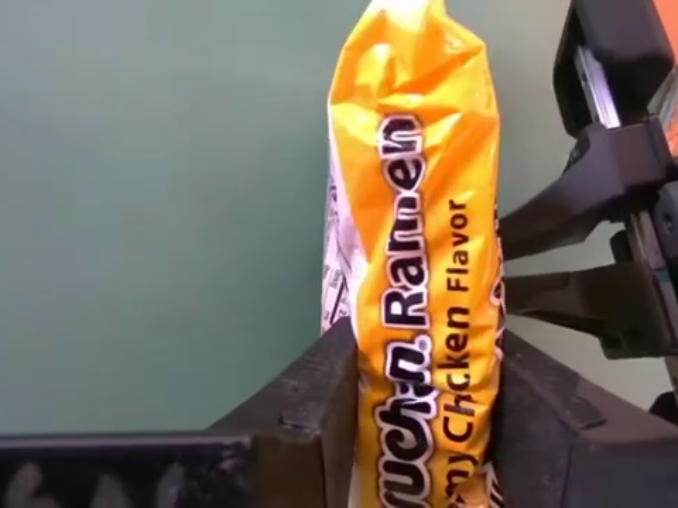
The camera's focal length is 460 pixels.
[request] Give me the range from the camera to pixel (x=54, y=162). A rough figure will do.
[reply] 5 inches
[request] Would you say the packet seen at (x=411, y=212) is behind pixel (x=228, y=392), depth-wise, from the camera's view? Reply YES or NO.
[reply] NO
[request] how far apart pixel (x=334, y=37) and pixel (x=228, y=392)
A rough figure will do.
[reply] 5 inches
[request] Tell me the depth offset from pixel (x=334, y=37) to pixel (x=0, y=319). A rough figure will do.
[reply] -2 inches
